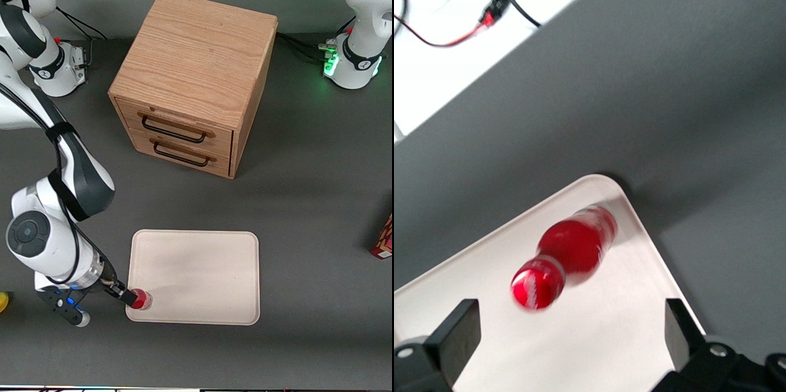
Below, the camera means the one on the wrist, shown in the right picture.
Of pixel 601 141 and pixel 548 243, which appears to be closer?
pixel 548 243

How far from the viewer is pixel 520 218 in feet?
1.228

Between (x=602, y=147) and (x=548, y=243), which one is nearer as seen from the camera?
(x=548, y=243)

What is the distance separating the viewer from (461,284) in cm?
39.5

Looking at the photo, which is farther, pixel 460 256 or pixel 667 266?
pixel 460 256

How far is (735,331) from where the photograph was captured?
0.345 metres

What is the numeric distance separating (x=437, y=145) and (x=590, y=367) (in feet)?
1.078

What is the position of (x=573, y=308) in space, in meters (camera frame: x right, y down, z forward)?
(-0.020, 0.133, 0.372)

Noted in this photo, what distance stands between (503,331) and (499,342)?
1.7 cm

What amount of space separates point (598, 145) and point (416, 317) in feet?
1.076

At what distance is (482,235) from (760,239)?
1.045 ft

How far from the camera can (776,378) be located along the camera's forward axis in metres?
0.085

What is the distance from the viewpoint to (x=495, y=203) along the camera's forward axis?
37.9 centimetres

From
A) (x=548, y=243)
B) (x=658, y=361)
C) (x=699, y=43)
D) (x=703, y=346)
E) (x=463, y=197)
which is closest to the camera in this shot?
(x=703, y=346)

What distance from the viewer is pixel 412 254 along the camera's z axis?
405mm

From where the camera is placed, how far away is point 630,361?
1.200ft

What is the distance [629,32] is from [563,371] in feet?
1.316

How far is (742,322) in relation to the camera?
13.50 inches

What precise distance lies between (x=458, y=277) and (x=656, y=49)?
357 millimetres

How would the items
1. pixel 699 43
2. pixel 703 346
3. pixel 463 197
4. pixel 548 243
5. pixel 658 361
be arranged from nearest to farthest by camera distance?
1. pixel 703 346
2. pixel 548 243
3. pixel 699 43
4. pixel 658 361
5. pixel 463 197

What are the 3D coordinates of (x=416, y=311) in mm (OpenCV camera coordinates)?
(-229, 153, 410)

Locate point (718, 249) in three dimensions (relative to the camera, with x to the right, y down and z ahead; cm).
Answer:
(14.0, 5.8, 34.1)

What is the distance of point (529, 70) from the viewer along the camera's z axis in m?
0.359
